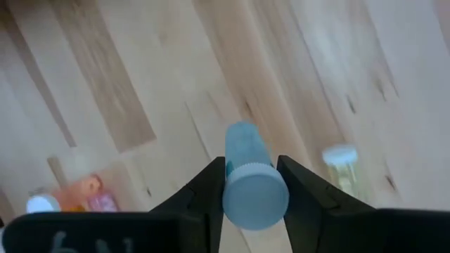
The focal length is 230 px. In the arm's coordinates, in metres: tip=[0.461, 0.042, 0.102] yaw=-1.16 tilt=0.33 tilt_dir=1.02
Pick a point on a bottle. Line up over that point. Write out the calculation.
Bottle: at (255, 199)
Spot straight below the gripper: (248, 166)
Offset right in the image ≈ 0.006 m
Offset up in the image ≈ -0.004 m
Image right, in the arm's axes = (cos(yaw), sin(yaw)) = (cos(-1.16), sin(-1.16)) = (0.399, -0.917)
Image up, in the arm's axes = (-sin(yaw), cos(yaw)) = (0.917, 0.399)
Move = offset right · image right + offset up · image up = 0.006 · (0.399, -0.917) + (-0.004) · (0.917, 0.399) = (-0.001, -0.007) m
New position = tip + move = (0.461, 0.042) + (-0.001, -0.007) = (0.460, 0.035) m
Distance to move = √((-0.001)² + (-0.007)²) = 0.007 m
Lined up before moving (within 0.02 m)? 0.007 < 0.02, so yes
